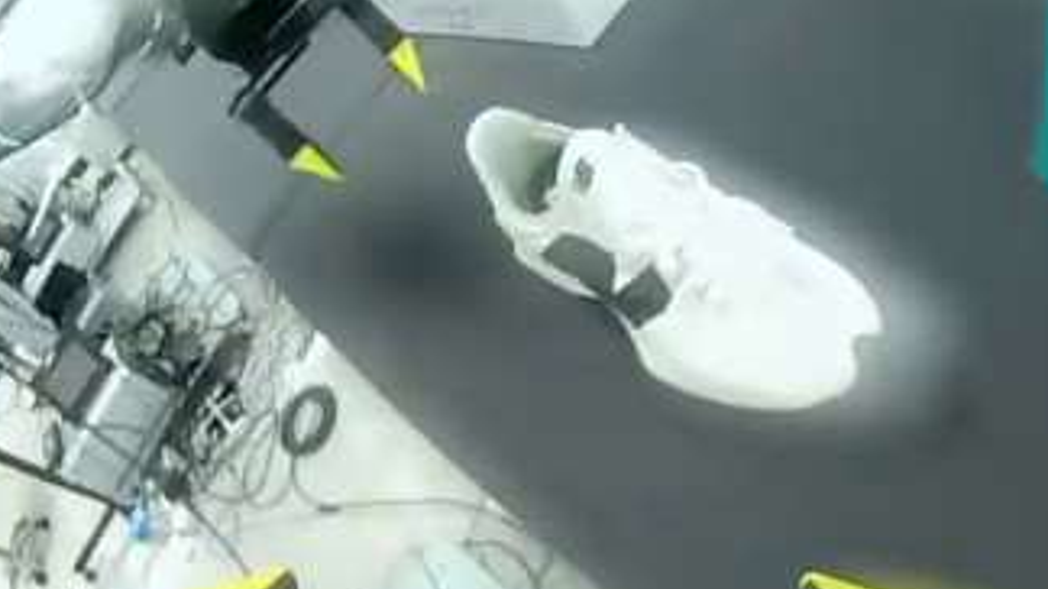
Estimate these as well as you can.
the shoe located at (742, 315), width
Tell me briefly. 96 mm wide.
